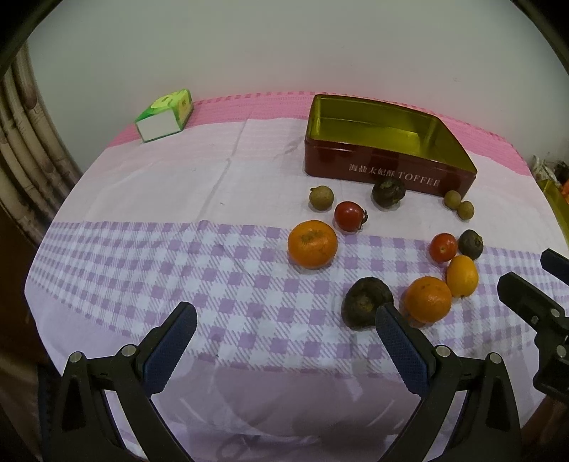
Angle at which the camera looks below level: 54°
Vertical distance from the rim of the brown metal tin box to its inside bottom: 5.1 cm
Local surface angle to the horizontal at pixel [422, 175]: 89°
